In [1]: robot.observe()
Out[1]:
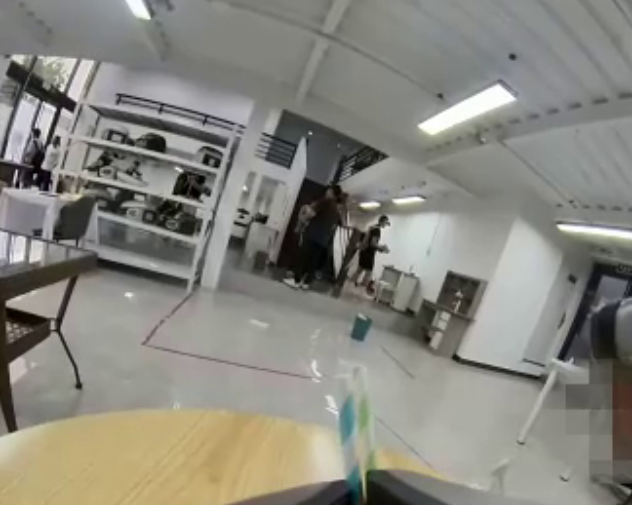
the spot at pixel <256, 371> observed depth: 5.8 ft.
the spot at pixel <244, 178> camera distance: 12.0 ft.
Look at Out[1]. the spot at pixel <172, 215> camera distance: 10.7 ft.
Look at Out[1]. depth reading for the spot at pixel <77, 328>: 5.1 ft.
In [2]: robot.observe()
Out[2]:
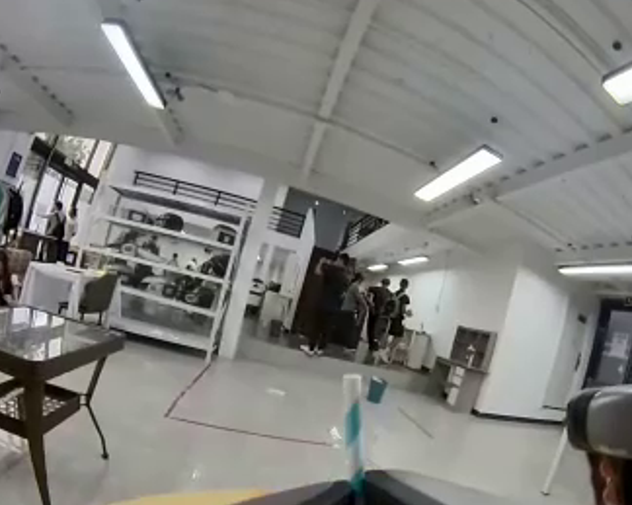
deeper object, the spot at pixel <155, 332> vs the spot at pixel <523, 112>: The spot at pixel <155, 332>.
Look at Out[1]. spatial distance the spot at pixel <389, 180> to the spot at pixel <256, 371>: 14.1 ft.
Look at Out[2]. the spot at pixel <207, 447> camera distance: 4.5 ft.
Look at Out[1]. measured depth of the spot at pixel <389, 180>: 16.9 ft.
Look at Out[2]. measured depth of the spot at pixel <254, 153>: 13.6 ft.
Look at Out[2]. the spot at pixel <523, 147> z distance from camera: 7.5 ft.
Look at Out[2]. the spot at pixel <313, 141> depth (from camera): 10.5 ft.
